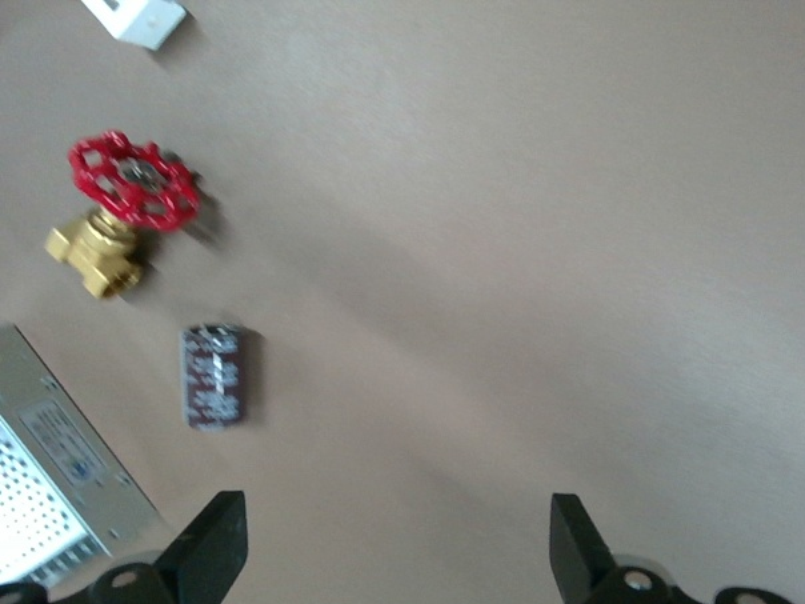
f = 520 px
Q1. State whether the red-handled brass valve at (127, 200) appears left or right of the gripper. Reply in plain English.
A1. For the red-handled brass valve at (127, 200), it's left.

Q2. Where is the red-handled brass valve at (127, 200) vertically relative to where my hand is pointing, in the wrist camera image, in inches? Reply in plain English.
A2. 4.3 inches up in the wrist view.

Q3. What distance is the red-handled brass valve at (127, 200) from the camera at, in inches? Reply in plain English.
A3. Close to 8.3 inches.

